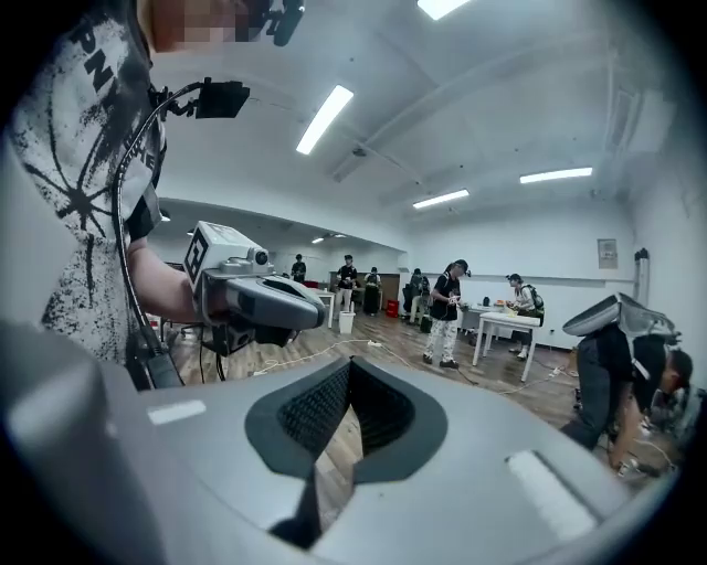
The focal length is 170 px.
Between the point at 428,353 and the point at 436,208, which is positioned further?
the point at 436,208

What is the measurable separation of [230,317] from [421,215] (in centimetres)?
520.5

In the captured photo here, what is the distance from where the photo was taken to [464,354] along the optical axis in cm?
235.6

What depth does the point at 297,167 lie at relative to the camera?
9.848 feet

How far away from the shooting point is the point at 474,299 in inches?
140.61

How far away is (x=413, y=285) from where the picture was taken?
456.8 cm

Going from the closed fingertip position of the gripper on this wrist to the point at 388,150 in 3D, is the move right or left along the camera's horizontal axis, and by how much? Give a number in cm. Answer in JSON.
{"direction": "right", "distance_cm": 62.4}

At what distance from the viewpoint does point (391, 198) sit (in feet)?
13.53

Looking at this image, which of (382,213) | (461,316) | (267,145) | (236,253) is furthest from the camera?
(382,213)

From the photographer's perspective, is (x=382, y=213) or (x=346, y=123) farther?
(x=382, y=213)

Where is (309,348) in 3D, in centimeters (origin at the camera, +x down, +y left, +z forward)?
(108.1, 67.5, 237.1)

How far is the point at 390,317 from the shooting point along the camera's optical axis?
197.31 inches

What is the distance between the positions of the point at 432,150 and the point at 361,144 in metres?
1.36

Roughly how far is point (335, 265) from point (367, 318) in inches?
100.68

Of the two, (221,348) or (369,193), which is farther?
(369,193)

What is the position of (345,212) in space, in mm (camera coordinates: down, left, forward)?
(-1539, 221, 3833)

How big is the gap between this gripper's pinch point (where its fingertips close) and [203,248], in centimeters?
17.4

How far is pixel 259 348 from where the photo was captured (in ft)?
6.95

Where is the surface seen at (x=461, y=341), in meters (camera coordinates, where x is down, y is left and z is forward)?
(1.333, -2.193, 2.974)

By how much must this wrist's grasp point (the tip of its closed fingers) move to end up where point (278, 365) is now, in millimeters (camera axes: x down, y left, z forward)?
(1016, 898, 1660)

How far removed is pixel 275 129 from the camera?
203.9cm

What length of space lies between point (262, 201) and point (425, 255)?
4376 millimetres

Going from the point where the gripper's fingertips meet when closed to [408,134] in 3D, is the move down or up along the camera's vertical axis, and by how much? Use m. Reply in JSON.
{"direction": "up", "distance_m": 2.199}

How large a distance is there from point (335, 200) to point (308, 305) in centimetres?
396.1

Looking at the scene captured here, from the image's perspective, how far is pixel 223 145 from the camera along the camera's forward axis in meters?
2.03

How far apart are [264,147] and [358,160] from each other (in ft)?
5.86

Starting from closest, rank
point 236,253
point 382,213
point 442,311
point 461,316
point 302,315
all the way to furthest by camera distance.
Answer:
1. point 302,315
2. point 236,253
3. point 442,311
4. point 461,316
5. point 382,213
